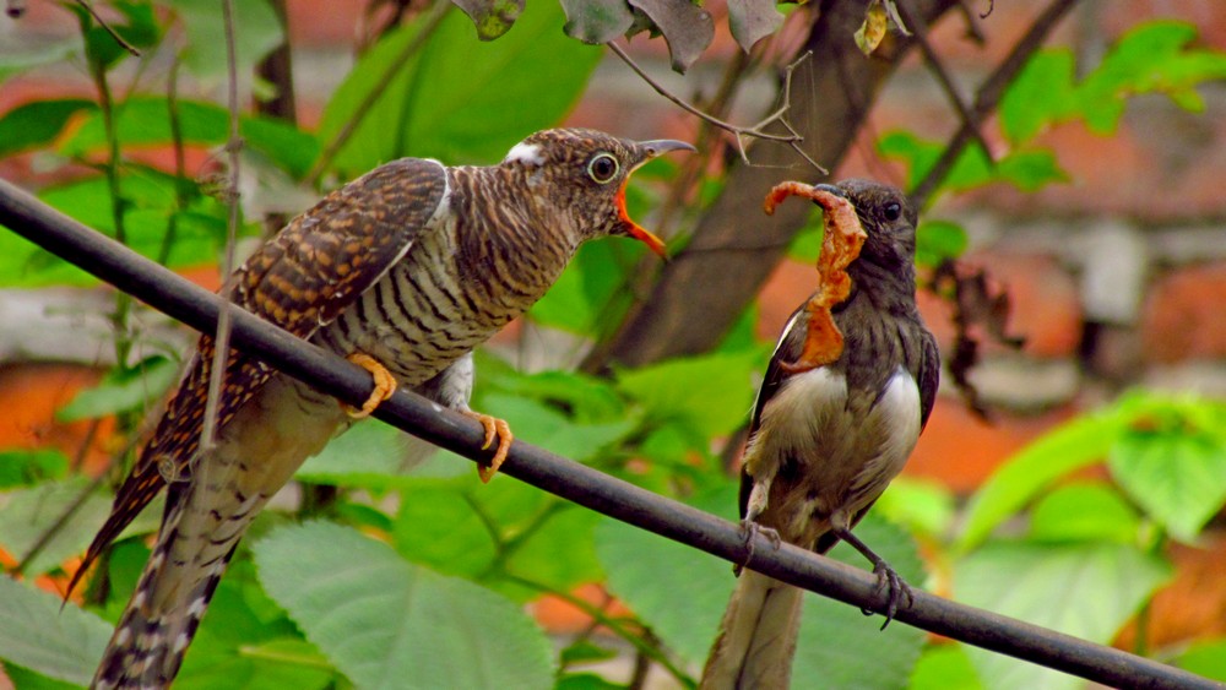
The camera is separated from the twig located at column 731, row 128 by 69.3 cm.
